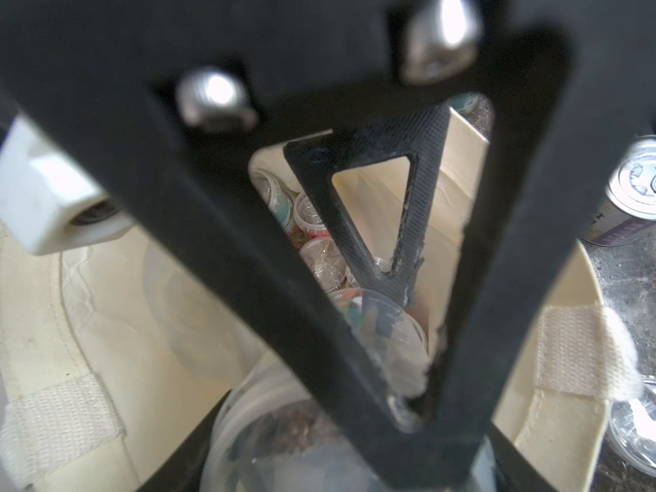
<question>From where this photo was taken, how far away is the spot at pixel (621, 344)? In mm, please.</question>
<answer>The spot at pixel (621, 344) sits about 108 mm away.</answer>
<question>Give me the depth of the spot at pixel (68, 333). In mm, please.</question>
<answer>Depth: 173 mm.</answer>
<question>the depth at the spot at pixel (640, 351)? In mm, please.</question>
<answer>Approximately 255 mm.</answer>
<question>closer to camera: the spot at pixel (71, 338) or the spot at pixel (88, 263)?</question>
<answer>The closer one is the spot at pixel (71, 338).</answer>
